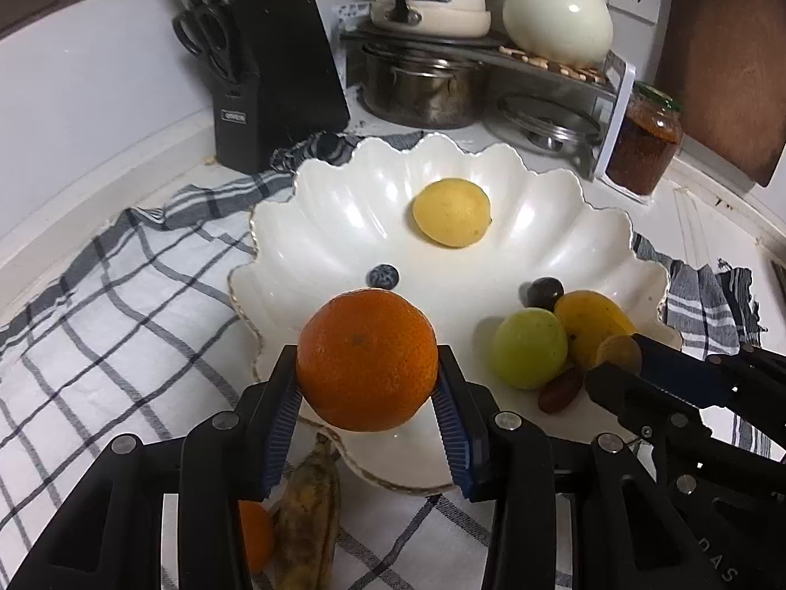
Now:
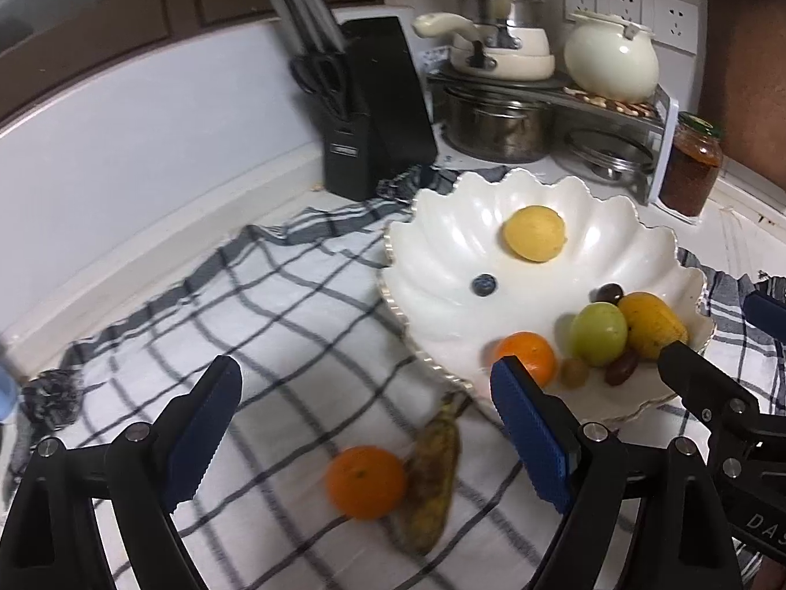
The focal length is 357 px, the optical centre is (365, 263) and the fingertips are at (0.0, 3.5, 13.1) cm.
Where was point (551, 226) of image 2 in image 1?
[471, 204]
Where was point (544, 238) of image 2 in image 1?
[462, 219]
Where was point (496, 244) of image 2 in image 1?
[403, 225]
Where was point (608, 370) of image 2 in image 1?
[542, 394]
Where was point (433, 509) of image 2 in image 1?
[304, 576]
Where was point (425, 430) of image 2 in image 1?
[296, 473]
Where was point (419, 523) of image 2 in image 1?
[289, 589]
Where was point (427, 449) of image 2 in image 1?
[296, 501]
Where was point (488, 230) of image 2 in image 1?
[393, 208]
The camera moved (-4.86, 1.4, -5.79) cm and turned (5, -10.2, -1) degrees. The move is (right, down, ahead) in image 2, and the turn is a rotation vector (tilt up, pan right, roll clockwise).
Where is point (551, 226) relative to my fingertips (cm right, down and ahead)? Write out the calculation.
In image 1: (471, 204)
Lens distortion: too large to triangulate
Depth by eye ≈ 29.6 cm
Right of the camera ≈ 17.1 cm
Down from the camera ≈ -3.4 cm
Offset = (right, down, depth) − fingertips = (17.1, -3.4, 29.6) − (0.0, 3.5, 13.1) = (17.1, -6.9, 16.5) cm
Is that point where the fingertips would close? no
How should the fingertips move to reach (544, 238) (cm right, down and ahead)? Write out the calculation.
In image 1: (462, 219)
Lens distortion: too large to triangulate
Depth by eye ≈ 29.8 cm
Right of the camera ≈ 16.4 cm
Down from the camera ≈ -2.3 cm
Offset = (right, down, depth) − fingertips = (16.4, -2.3, 29.8) − (0.0, 3.5, 13.1) = (16.4, -5.8, 16.7) cm
Is that point where the fingertips would close? no
